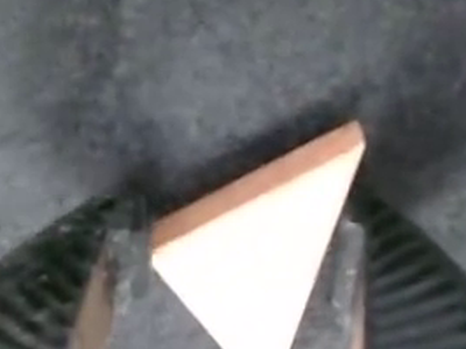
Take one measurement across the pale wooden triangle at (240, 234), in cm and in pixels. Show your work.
Real size ~ 2.2 cm
Edge pixels: (177, 211), (320, 264)
Size in pixels = sqrt((320 - 177)**2 + (264 - 211)**2) = 153 px
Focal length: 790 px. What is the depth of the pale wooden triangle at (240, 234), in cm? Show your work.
Depth = focal length * real size / size in pixels = 790 * 2.2 / 153 = 11.4 cm
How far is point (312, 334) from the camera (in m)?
0.13
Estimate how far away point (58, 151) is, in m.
0.12
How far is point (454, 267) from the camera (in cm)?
10.2
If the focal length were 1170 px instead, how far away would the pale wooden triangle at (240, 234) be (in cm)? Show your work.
Depth = focal length * real size / size in pixels = 1170 * 2.2 / 153 = 16.8 cm
